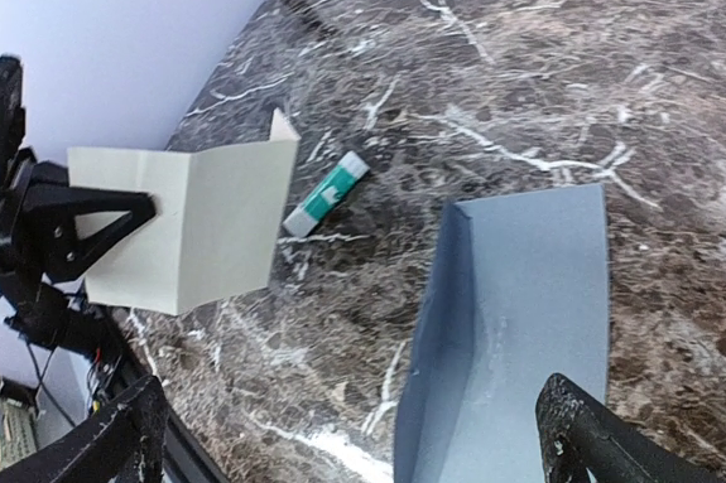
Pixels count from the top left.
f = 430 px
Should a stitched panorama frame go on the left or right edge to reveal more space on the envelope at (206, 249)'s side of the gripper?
Left
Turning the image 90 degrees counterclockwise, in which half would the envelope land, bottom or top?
Bottom
